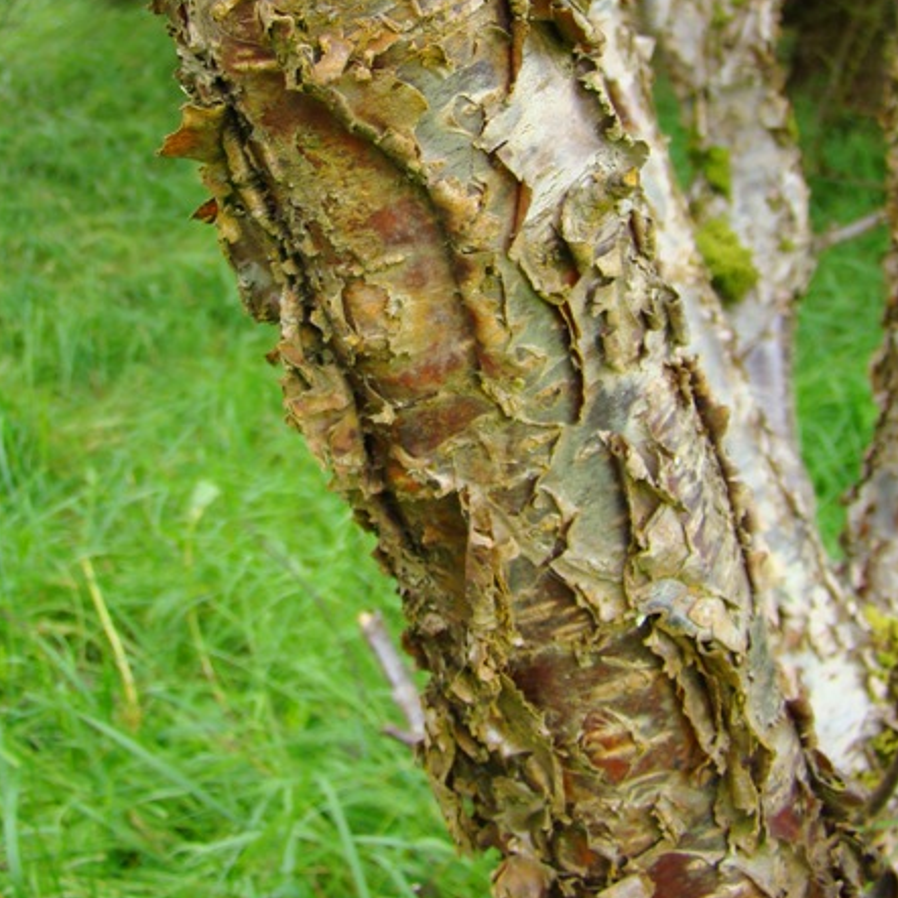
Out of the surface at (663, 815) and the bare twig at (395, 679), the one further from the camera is the bare twig at (395, 679).
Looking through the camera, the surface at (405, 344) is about 15.3in away.
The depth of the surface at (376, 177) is 14.8in.
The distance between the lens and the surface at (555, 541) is 16.0in.
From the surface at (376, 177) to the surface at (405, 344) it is 1.6in.
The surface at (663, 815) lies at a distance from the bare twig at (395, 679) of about 9.5in.
